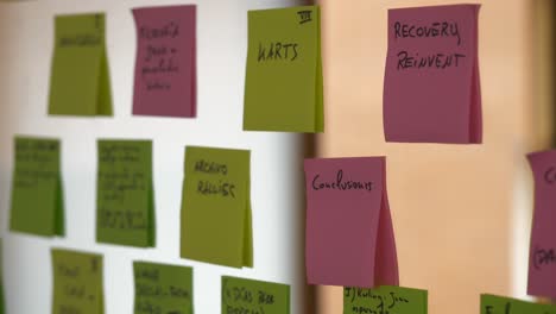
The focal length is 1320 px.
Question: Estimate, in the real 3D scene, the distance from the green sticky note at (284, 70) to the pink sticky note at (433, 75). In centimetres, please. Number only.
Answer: 10.1

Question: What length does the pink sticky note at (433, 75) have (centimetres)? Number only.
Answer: 7.6

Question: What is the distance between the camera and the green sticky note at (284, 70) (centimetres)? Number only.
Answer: 80.0

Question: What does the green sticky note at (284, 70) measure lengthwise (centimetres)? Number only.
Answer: 7.4

